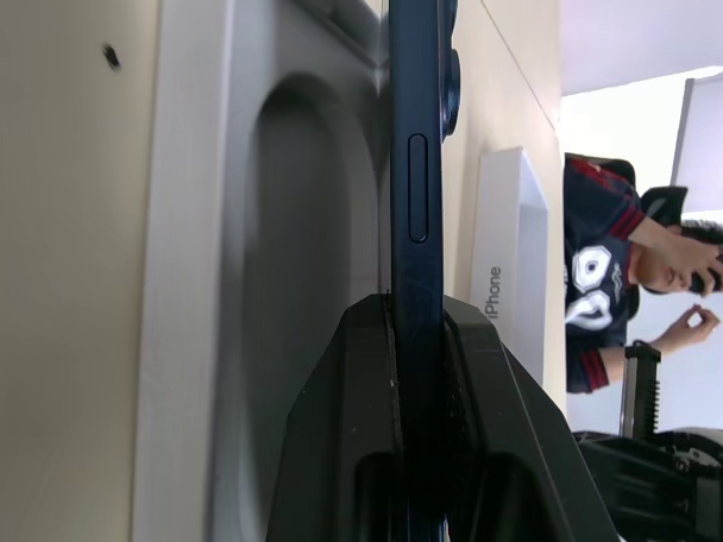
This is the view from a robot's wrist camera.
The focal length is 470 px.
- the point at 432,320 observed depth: 75 mm.
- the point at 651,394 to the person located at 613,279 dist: 893 mm.
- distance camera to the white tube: Not visible.
